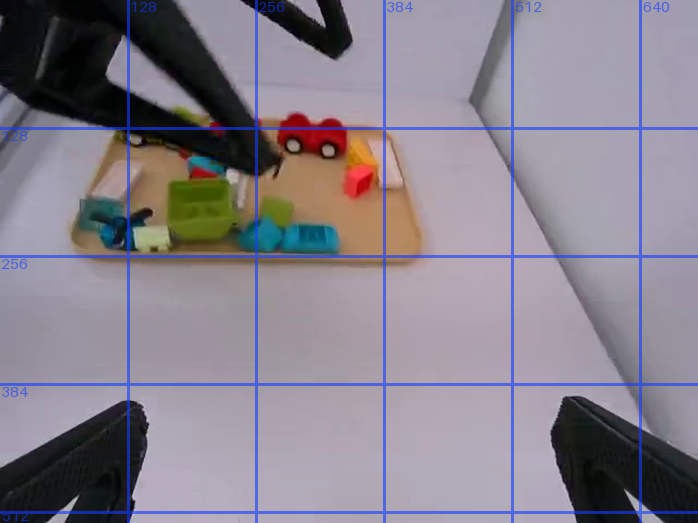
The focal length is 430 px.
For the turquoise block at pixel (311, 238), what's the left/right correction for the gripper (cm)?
4.4 centimetres to the left

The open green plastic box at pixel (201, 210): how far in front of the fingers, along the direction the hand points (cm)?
37.8 centimetres

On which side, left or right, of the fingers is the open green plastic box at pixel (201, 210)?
left

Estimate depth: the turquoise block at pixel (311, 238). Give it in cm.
46.3 centimetres

